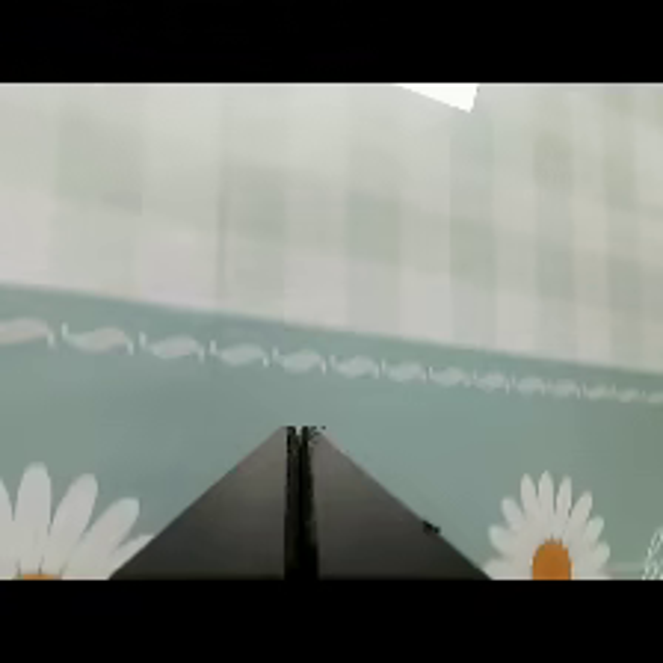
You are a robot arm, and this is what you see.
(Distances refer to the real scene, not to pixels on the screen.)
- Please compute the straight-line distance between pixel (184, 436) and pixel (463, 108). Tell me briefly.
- Just about 27.4cm.
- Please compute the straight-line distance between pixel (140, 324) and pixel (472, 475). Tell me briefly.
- Just about 21.8cm.
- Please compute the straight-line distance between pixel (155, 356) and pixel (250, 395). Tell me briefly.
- Just about 5.1cm.
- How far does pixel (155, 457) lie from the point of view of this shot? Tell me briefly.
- Somewhere near 31.8cm.
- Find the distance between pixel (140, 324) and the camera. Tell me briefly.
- About 32.1cm.
